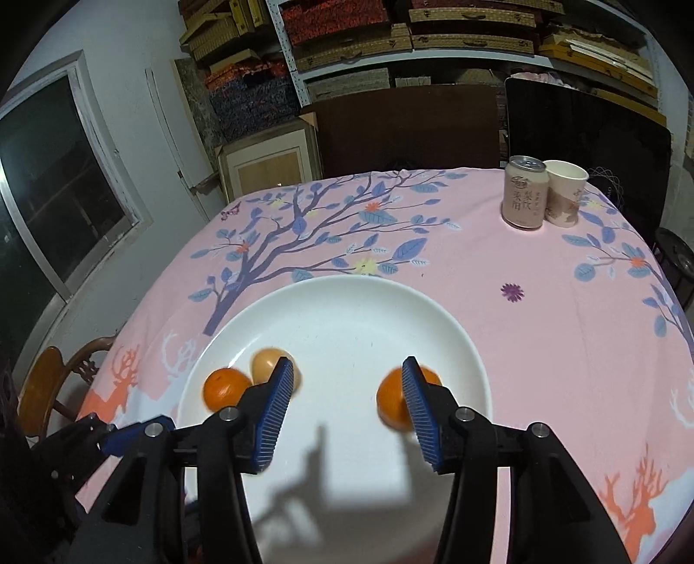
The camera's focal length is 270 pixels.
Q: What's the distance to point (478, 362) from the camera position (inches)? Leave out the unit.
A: 6.5
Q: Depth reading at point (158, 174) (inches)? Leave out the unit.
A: 40.0
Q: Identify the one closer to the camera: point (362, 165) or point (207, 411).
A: point (207, 411)
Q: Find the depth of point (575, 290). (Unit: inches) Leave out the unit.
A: 8.5
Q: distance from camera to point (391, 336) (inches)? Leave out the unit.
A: 9.0
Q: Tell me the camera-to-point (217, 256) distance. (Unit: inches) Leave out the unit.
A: 16.9
